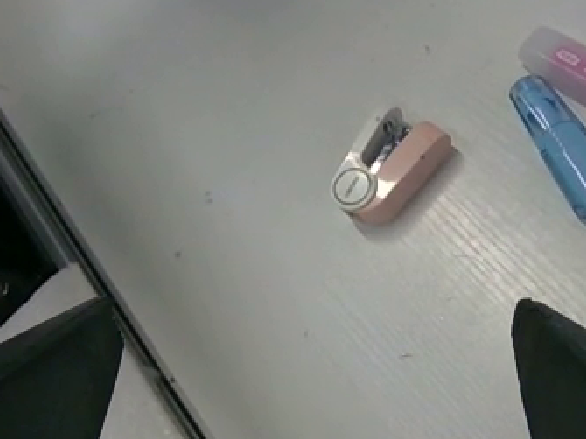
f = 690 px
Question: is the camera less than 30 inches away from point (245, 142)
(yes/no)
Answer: yes

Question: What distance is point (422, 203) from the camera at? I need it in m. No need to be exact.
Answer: 0.37

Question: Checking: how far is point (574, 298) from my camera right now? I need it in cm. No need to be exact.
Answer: 31

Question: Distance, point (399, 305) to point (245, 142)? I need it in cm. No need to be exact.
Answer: 15

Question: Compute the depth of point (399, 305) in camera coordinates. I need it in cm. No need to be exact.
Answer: 35

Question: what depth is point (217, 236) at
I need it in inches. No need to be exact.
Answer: 17

